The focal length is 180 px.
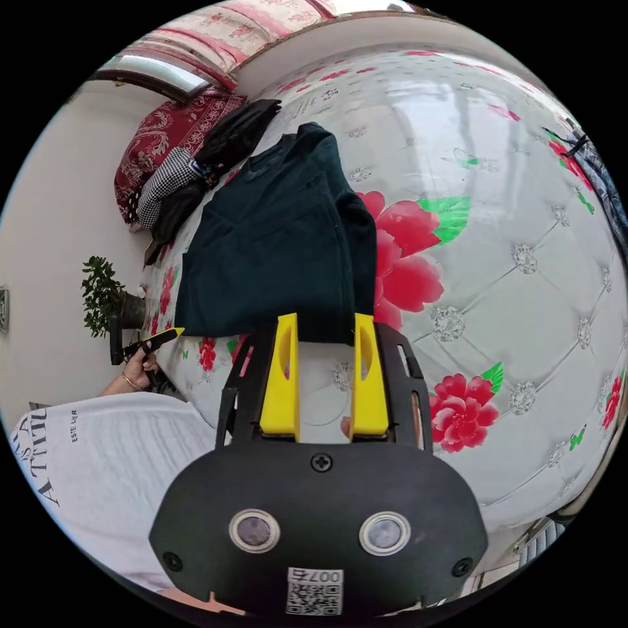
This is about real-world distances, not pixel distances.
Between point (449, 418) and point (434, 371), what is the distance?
5.7cm

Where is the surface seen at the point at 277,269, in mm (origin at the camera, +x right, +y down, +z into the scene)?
(-59, -81, 281)

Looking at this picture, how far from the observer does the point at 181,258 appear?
0.623m

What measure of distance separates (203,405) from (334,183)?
561 millimetres

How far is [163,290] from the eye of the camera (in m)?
0.721

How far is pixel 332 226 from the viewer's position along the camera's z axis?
0.236 m

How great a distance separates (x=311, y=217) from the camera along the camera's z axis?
0.258 m

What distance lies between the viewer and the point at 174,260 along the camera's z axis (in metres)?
0.677

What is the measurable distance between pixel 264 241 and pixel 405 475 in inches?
13.92

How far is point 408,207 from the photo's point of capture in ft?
0.652

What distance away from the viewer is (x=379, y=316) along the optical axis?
206mm

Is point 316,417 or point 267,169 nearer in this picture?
point 316,417

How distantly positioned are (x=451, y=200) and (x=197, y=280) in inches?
22.50

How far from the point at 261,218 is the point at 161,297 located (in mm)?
787

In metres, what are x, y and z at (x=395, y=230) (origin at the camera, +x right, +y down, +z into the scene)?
(0.104, -0.116, 0.206)

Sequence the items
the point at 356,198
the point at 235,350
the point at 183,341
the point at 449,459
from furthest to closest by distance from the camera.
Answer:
the point at 183,341 > the point at 235,350 > the point at 356,198 > the point at 449,459

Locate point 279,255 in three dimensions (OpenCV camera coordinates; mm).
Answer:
(-57, -107, 285)

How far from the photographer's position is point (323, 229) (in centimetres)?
24.4

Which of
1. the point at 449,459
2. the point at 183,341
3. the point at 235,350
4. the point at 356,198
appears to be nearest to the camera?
the point at 449,459

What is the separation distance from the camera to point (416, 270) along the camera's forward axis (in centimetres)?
18.8

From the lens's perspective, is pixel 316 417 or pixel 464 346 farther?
pixel 316 417

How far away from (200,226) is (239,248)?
0.337 m

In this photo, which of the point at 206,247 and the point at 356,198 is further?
the point at 206,247
